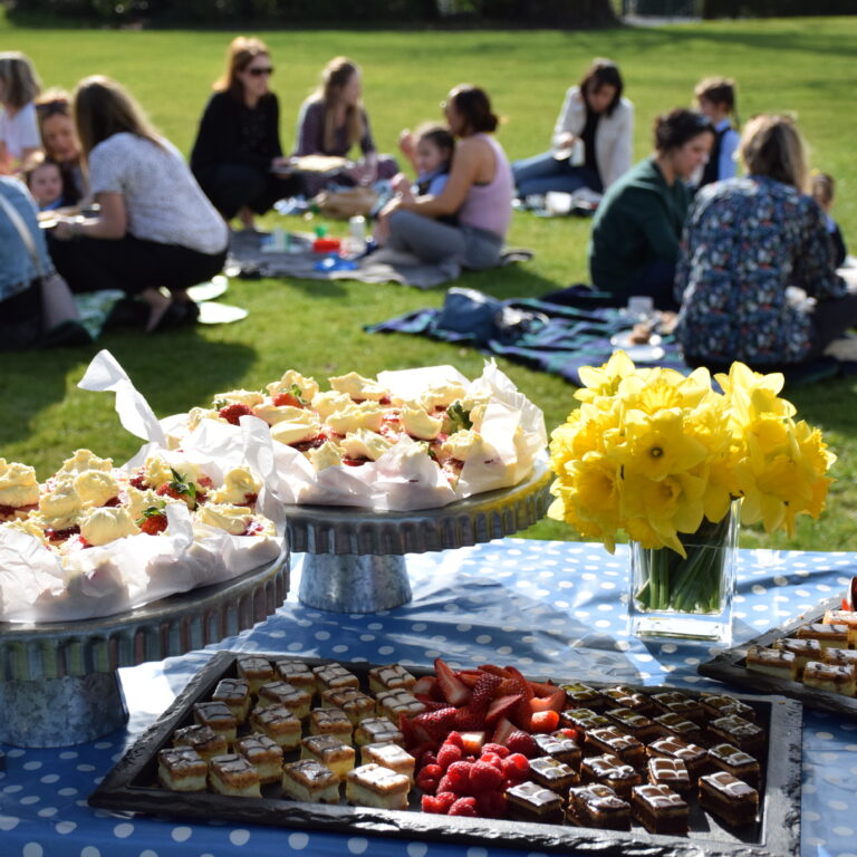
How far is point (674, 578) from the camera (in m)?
2.46
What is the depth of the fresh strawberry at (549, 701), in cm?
208.8
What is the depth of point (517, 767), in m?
1.88
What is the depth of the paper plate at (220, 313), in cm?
693.4
